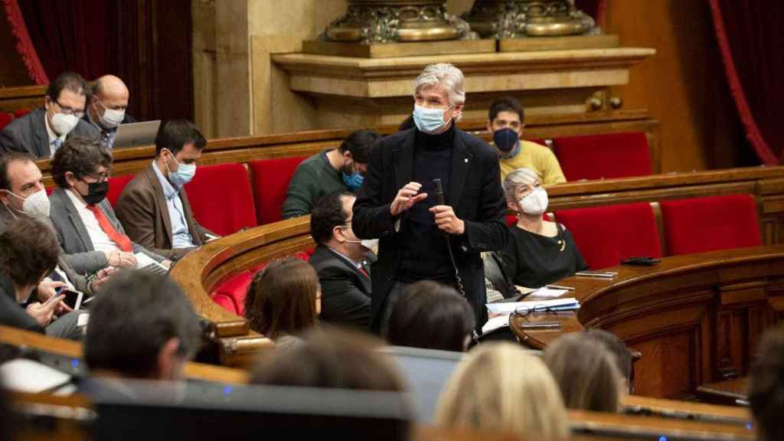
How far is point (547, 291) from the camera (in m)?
8.875
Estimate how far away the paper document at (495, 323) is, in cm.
835.9
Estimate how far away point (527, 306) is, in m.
8.414
